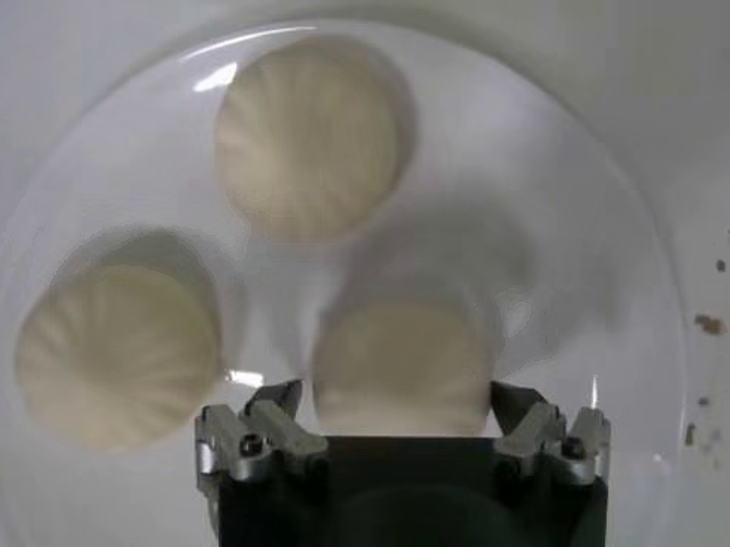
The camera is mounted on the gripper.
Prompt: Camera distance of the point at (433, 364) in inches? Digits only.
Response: 9.1

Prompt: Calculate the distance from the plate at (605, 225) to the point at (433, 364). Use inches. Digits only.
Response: 4.0

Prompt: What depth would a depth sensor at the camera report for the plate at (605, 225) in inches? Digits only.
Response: 8.5

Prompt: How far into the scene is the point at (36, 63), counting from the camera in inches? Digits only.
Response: 9.3

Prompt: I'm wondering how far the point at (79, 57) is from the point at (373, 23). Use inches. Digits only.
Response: 5.6

